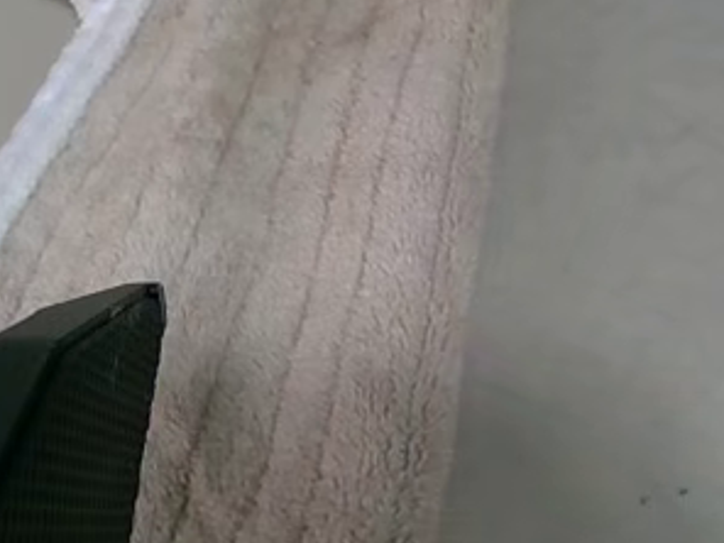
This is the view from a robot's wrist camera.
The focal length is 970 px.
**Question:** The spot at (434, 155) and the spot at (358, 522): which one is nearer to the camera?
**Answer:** the spot at (358, 522)

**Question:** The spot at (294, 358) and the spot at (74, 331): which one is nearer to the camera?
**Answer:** the spot at (74, 331)

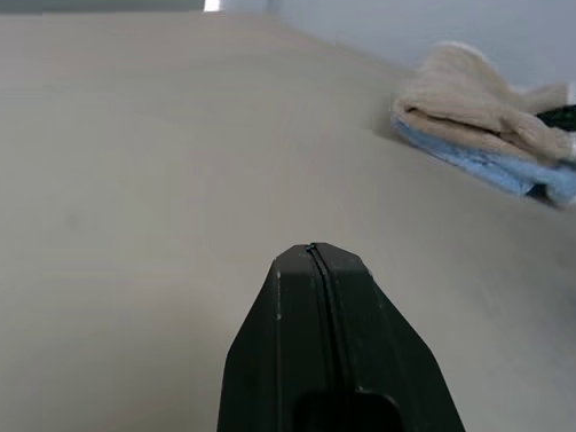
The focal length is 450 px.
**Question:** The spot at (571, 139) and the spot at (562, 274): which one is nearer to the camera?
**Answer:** the spot at (562, 274)

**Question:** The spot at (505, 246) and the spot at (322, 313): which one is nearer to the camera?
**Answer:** the spot at (322, 313)

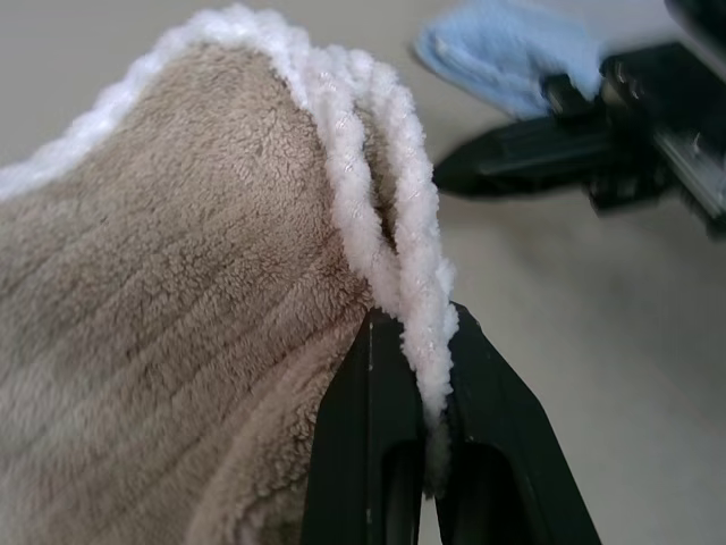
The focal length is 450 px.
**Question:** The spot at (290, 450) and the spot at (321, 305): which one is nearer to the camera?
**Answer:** the spot at (290, 450)

